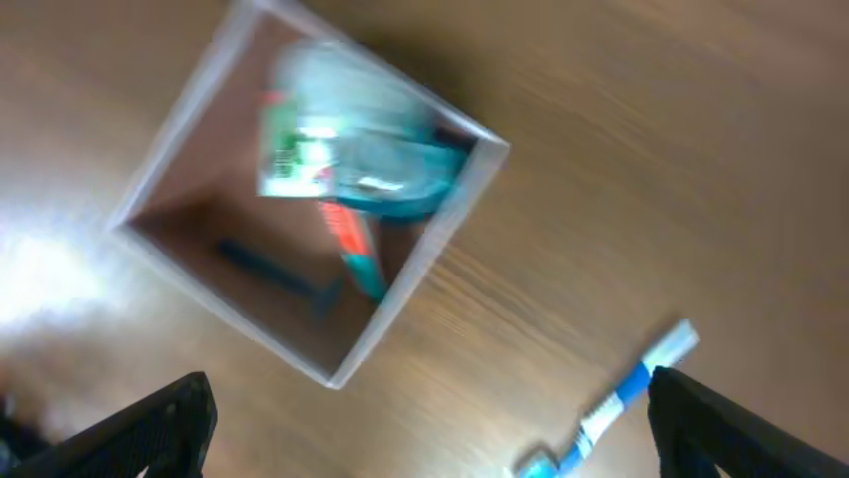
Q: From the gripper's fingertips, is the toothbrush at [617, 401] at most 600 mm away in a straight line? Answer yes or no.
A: yes
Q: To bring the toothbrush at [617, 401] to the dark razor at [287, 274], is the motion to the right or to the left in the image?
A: left
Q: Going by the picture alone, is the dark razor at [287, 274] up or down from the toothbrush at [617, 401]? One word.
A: up
